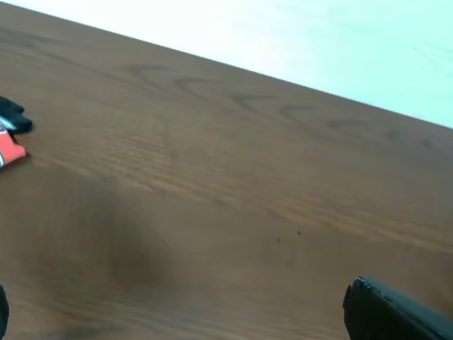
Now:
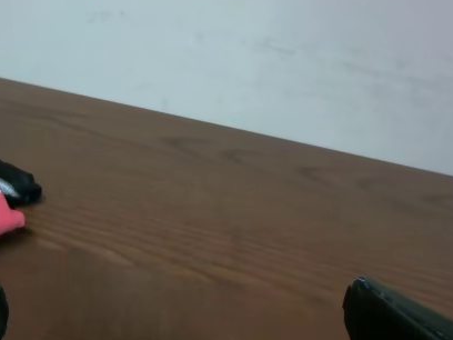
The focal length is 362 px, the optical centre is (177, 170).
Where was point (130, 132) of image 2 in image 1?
[98, 60]
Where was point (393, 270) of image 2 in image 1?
[279, 182]
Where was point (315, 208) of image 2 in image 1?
[238, 133]
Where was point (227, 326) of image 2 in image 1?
[158, 218]
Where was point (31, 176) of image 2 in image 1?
[22, 109]
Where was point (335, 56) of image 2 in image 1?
out of view
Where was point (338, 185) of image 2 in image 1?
[262, 112]
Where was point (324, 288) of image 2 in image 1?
[227, 194]
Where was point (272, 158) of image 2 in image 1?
[215, 86]
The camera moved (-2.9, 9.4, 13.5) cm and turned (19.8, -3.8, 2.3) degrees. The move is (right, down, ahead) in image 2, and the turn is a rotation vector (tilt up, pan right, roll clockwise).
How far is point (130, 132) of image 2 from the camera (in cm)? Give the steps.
In image 1: (98, 60)
Lens distortion: small
Without the rotation = (98, 60) rotated by (-19.8, 3.8, -2.3) degrees = (124, 191)
Shift in y = 191 - 132 = 59 px
Pixels from centre = 191 - 170 = 21 px
Depth = (focal length × move down - pixels from centre × move ahead) / shift = (362 × 9.4 - 21 × 13.5) / 59 = (3402.8 - 283.5) / 59 = 3119.3 / 59 = 52.9 cm
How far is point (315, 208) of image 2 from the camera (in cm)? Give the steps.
In image 1: (238, 133)
Lens distortion: small
Without the rotation = (238, 133) rotated by (-19.8, 3.8, -2.3) degrees = (266, 257)
Shift in x = 266 - 315 = -49 px
Pixels from centre = 266 - 177 = 89 px
Depth = (focal length × move right - pixels from centre × move ahead) / shift = (362 × (-2.9) - 89 × 13.5) / (-49) = (-1049.8 - 1201.5) / (-49) = -2251.3 / (-49) = 45.9 cm
